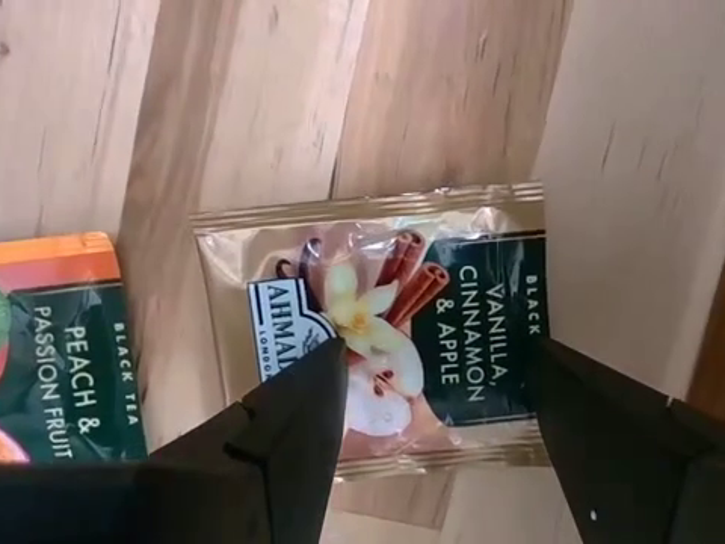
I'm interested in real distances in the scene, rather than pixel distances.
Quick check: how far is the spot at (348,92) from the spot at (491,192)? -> Roughly 1.5 inches in a straight line.
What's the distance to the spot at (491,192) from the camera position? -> I'd estimate 4.2 inches.
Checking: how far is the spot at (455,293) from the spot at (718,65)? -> It's about 3.0 inches.
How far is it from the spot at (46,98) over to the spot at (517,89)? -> About 4.0 inches, straight-line.
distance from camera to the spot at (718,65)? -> Somewhere near 4.0 inches.
